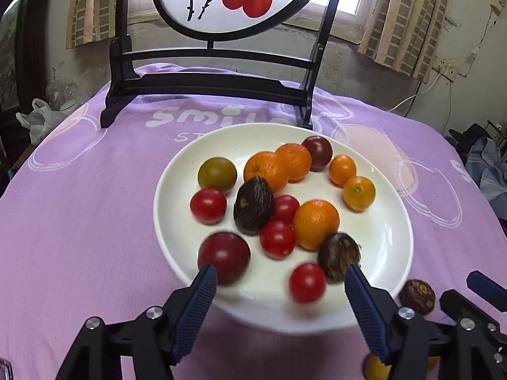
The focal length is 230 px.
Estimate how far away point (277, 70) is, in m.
0.86
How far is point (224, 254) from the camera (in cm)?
14.6
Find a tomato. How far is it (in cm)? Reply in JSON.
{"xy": [208, 203], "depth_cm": 18.6}
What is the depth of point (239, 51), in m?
0.29
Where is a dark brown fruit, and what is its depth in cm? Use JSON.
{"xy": [255, 200], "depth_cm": 18.4}
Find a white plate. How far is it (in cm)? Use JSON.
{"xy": [259, 302], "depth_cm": 16.2}
